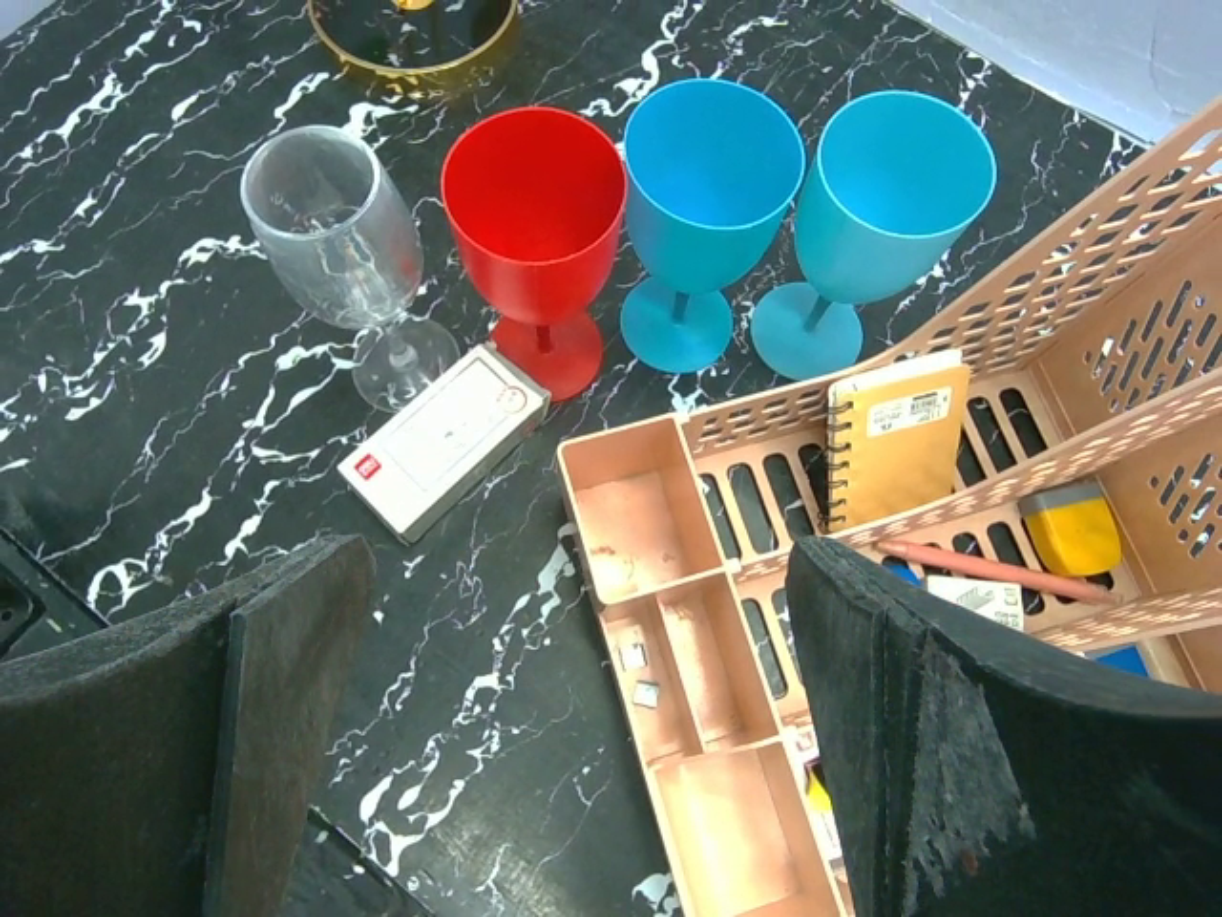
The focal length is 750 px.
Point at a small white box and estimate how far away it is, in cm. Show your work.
Pixel: (413, 469)
Endpoints: (372, 507), (518, 369)
Size in pixels = √((518 - 372)² + (507 - 369)²) = 201 px
Physical size ≈ 11.5 cm
Distance = focal length · physical size / size in pixels = 750 · 11.5 / 201 = 42.9 cm
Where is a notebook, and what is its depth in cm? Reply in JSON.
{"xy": [892, 415], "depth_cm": 40.4}
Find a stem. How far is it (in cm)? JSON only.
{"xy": [812, 316], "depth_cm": 48.1}
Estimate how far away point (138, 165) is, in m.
0.52
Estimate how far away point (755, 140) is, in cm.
36.7
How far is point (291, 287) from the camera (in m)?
0.34
